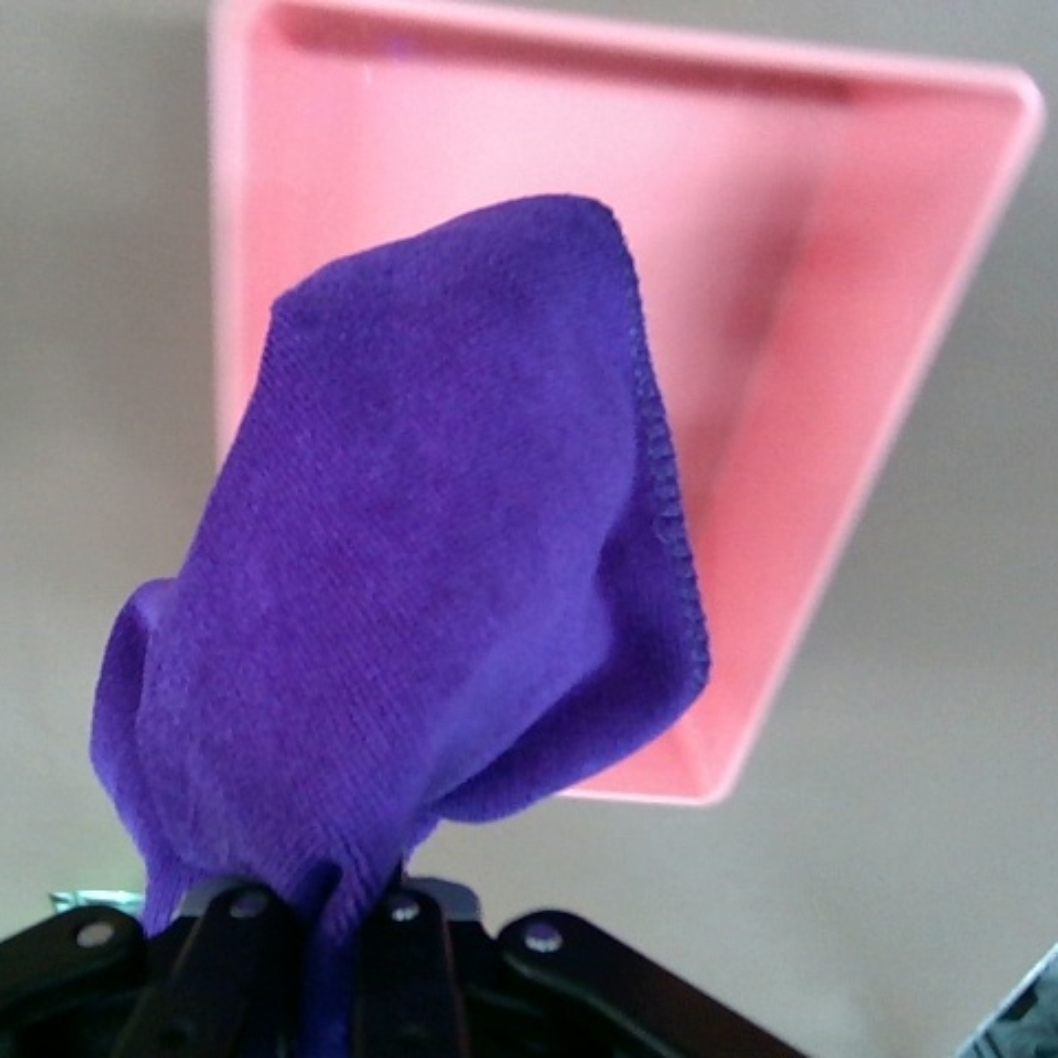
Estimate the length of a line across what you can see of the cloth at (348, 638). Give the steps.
Physical size ≈ 13.3 cm
Opposite edges: (139, 849), (644, 341)
Size in the image = √((644 - 139)² + (849 - 341)²) = 716 px
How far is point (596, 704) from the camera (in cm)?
17.4
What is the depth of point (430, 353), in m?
0.15
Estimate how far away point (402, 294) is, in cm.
15.4
